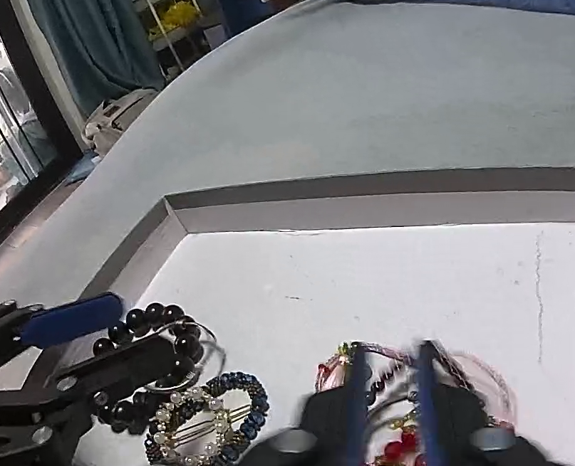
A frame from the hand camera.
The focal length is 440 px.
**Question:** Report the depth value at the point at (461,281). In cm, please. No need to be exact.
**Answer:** 20 centimeters

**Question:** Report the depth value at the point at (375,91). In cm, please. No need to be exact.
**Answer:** 43 centimeters

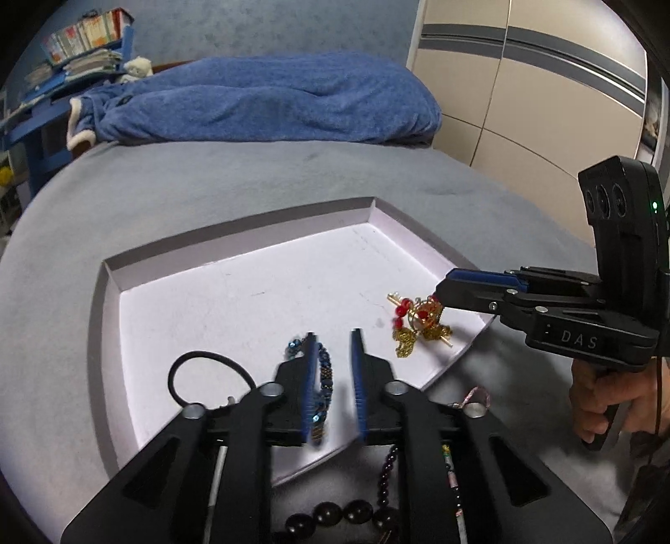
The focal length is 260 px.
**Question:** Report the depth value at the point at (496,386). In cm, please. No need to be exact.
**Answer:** 16 centimeters

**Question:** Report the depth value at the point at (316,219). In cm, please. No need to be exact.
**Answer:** 26 centimeters

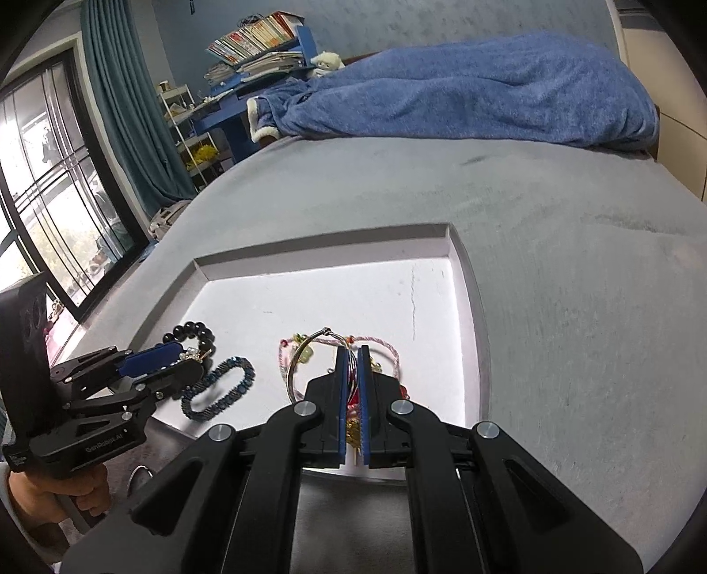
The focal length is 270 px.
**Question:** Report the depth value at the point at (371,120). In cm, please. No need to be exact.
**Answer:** 72 centimeters

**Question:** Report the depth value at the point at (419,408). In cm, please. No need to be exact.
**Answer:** 8 centimeters

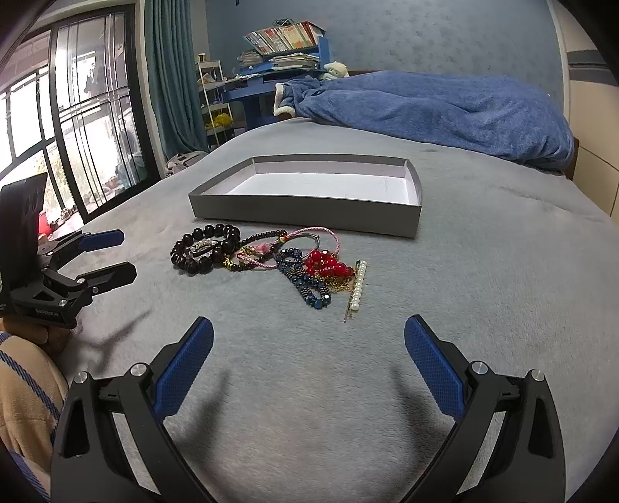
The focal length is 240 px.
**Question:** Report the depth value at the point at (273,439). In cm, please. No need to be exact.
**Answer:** 10 centimeters

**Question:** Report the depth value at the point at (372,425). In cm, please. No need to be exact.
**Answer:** 10 centimeters

